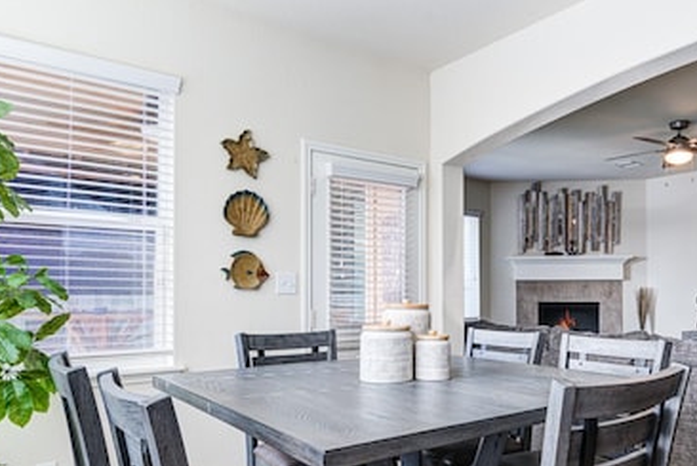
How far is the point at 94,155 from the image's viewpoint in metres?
3.04

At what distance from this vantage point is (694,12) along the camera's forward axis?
251cm

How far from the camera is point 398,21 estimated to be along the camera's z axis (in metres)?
3.46

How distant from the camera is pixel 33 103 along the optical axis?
2.92m

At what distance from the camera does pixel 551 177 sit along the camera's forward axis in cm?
727

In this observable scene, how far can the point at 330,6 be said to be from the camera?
332cm

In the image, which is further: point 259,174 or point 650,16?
point 259,174

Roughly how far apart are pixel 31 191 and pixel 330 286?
1.61m

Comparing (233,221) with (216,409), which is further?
(233,221)

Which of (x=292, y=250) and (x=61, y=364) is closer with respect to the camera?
(x=61, y=364)

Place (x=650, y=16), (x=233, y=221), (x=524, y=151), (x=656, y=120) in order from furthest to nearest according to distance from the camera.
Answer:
(x=524, y=151) → (x=656, y=120) → (x=233, y=221) → (x=650, y=16)

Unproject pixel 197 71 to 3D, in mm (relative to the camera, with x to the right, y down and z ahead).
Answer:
(-780, -850, 3323)

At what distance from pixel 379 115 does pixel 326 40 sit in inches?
22.3

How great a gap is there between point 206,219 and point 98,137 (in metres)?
0.62

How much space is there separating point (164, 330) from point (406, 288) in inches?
63.1

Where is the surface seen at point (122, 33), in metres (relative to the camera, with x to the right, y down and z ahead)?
(-1.08, -0.97, 3.14)

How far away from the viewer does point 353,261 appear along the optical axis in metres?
3.78

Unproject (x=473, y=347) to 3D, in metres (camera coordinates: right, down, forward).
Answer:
(0.59, 0.53, 2.61)

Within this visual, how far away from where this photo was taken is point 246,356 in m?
2.46

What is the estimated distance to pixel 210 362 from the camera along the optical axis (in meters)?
3.21

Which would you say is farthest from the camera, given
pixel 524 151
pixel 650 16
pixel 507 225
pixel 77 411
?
pixel 507 225

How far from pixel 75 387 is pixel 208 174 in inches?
80.9

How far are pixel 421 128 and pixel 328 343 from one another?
2.06m
